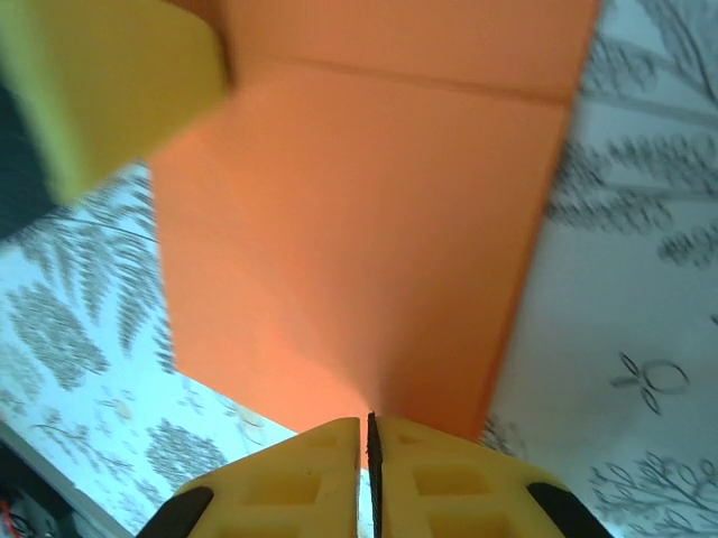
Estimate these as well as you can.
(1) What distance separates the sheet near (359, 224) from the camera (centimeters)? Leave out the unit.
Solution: 8.6
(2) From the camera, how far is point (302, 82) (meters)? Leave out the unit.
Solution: 0.081
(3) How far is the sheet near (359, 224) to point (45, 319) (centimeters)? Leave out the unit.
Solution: 16.9
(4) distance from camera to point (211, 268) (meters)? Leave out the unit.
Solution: 0.114
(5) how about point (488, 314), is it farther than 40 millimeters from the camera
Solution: yes
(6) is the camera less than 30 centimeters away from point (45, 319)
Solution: yes
